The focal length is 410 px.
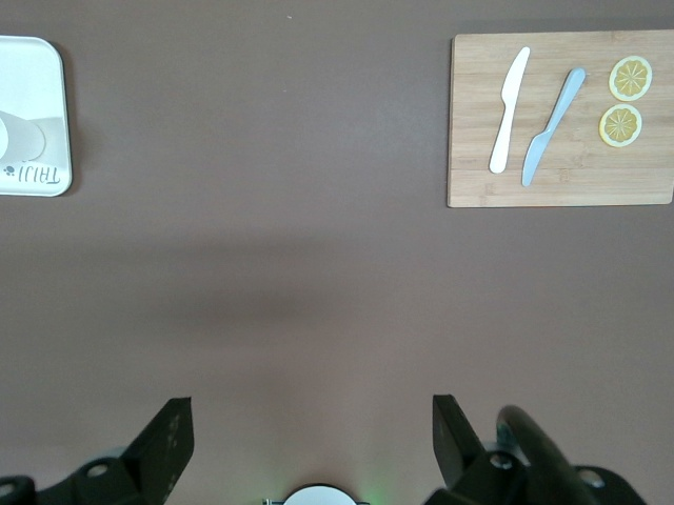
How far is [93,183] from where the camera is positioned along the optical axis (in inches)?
23.99

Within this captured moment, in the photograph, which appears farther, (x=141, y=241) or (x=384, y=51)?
(x=141, y=241)

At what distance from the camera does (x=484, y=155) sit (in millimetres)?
590

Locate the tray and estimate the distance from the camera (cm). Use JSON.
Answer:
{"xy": [42, 116], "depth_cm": 58.5}

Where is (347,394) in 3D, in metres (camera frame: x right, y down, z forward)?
(0.012, 0.232, 0.674)

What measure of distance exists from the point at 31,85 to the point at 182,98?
214mm

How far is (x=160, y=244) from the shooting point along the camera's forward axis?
628mm

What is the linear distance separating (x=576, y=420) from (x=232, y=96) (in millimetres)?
760

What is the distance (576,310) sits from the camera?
2.119 feet

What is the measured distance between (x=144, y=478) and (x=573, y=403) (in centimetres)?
74.3

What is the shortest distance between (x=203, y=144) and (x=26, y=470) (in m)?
0.648

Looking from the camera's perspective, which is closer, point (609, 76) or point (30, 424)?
point (609, 76)

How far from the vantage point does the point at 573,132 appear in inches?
23.01

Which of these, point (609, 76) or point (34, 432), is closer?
point (609, 76)

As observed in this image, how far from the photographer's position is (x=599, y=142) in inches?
23.12

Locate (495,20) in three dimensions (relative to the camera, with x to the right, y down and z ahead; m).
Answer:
(0.219, -0.328, 0.566)

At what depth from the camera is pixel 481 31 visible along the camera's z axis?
1.866 ft

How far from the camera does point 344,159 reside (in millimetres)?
603
